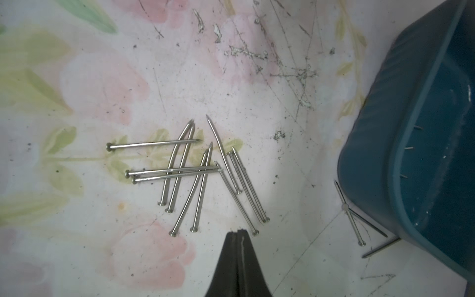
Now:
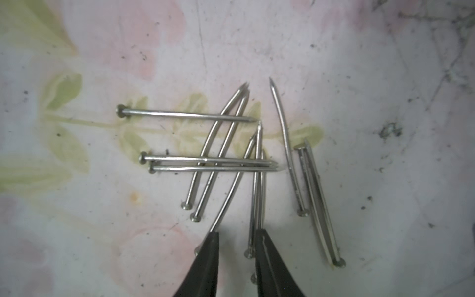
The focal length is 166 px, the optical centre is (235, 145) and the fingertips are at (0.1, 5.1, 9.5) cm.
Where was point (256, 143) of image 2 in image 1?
[204, 154]
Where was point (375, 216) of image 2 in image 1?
[282, 186]
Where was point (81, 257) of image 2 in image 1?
[78, 265]
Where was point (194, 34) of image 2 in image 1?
[155, 94]
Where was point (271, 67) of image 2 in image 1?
[206, 109]
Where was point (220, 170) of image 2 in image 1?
[182, 176]
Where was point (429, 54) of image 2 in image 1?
[289, 93]
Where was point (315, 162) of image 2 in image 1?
[240, 160]
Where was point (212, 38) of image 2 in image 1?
[167, 95]
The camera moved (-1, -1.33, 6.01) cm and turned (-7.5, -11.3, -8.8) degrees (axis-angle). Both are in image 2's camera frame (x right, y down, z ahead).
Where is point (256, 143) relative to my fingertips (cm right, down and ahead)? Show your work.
Same point in image 1: (204, 154)
Lens distortion: small
Without the rotation = (204, 154) rotated by (7.5, 11.3, 8.8) degrees = (238, 130)
Shift in x = 238 - 256 = -18 px
Pixels from centre = 238 - 235 = 3 px
Depth = (focal length * move right - pixels from centre * move ahead) / shift = (166 * (-1) - 3 * 6.01) / (-18) = (-166 - 18.03) / (-18) = -184.03 / (-18) = 10.2 cm
Right of the camera = (x - centre x) * depth / focal length = (256 - 235) * 10.2 / 166 = 1.3 cm
Down from the camera = (y - centre y) * depth / focal length = (143 - 145) * 10.2 / 166 = -0.1 cm
From the fingertips = (right, down, depth) - fingertips = (1.3, -0.1, 10.2) - (0.1, 5.1, 9.5) = (1.2, -5.2, 0.7) cm
Between the fingers? no
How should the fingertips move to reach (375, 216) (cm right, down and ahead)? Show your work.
Same point in image 1: (282, 186)
Lens distortion: small
Without the rotation = (282, 186) rotated by (7.5, 11.3, 8.8) degrees = (312, 175)
Shift in x = 312 - 375 = -63 px
Pixels from centre = 312 - 235 = 77 px
Depth = (focal length * move right - pixels from centre * move ahead) / shift = (166 * (-1) - 77 * 6.01) / (-63) = (-166 - 462.77) / (-63) = -628.77 / (-63) = 10.0 cm
Right of the camera: about 8.5 cm
Down from the camera: about 4.0 cm
From the fingertips = (right, down, depth) - fingertips = (8.5, 4.0, 10.0) - (0.1, 5.1, 9.5) = (8.4, -1.1, 0.5) cm
Between the fingers? no
